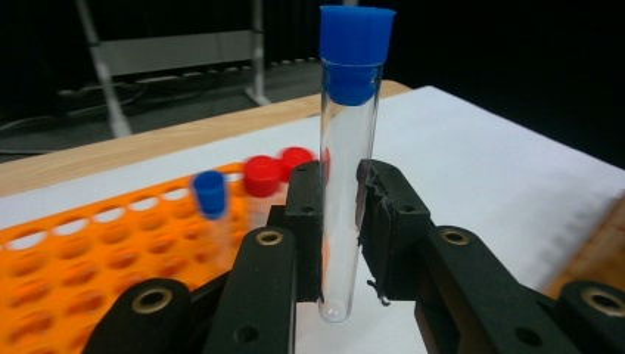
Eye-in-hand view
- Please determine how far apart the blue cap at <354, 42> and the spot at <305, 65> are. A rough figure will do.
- 252 cm
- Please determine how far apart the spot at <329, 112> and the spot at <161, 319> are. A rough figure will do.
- 5 cm
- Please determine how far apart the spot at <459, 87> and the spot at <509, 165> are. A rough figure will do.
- 78 cm
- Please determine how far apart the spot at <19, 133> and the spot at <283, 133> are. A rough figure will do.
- 164 cm
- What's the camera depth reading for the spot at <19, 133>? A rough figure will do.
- 143 cm
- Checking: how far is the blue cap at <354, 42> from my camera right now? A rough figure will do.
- 6 cm
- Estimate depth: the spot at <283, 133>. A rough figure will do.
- 42 cm
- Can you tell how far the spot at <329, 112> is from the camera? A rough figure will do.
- 7 cm
